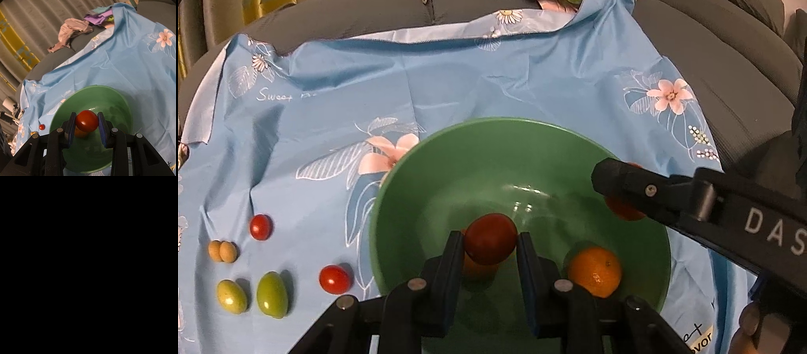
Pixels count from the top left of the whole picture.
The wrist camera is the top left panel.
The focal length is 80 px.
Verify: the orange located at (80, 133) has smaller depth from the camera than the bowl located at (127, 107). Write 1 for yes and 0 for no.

0

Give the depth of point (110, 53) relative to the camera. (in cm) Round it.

roughly 40cm

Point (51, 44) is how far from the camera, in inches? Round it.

roughly 33in

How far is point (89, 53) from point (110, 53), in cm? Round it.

roughly 15cm

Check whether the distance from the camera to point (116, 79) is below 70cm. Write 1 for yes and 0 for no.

1

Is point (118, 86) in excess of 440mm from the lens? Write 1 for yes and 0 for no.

0

